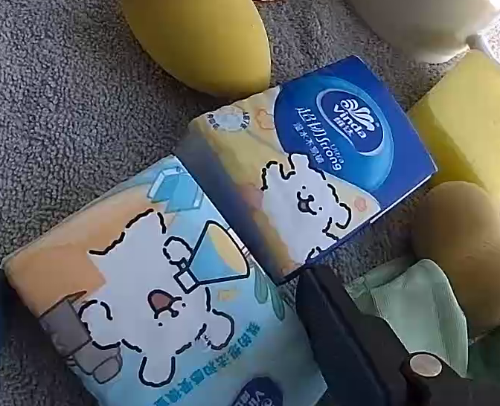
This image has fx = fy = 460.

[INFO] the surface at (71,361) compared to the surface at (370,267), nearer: the surface at (71,361)
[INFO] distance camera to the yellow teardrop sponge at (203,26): 5.1 in
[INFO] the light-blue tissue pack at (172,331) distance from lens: 3.9 in
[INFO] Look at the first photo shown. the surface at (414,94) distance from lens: 8.0 in
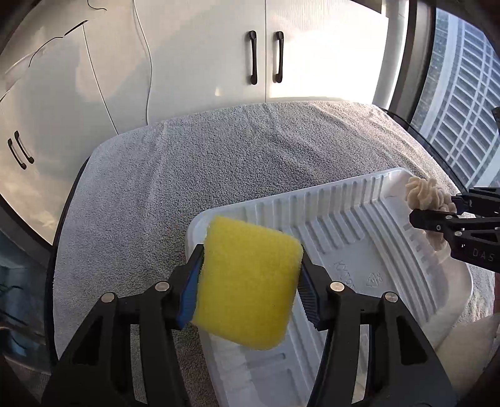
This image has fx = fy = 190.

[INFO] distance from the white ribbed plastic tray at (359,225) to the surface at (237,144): 7.5 in
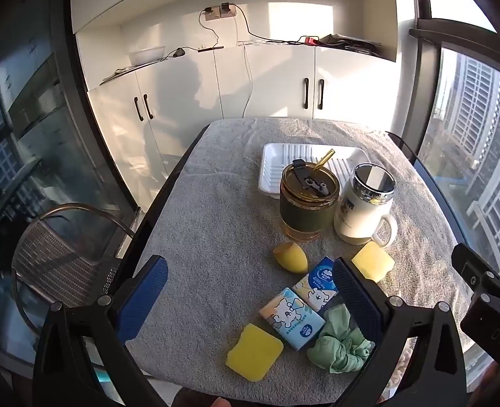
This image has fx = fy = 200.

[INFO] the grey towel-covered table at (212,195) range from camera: 17.0 in
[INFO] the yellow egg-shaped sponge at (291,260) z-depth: 10.9 in
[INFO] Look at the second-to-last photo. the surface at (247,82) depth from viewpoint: 15.0 in
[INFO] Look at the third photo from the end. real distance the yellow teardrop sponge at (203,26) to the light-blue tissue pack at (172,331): 3.4 in
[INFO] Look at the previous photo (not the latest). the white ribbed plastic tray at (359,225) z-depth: 7.0 in
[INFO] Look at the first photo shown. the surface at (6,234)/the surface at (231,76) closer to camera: the surface at (6,234)
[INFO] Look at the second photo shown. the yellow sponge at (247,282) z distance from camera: 3.6 in
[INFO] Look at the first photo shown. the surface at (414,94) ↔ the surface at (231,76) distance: 4.2 in
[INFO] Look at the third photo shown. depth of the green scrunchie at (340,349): 6.7 in
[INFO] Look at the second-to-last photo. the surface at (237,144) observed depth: 10.5 in
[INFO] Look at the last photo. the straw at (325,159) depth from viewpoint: 10.1 in
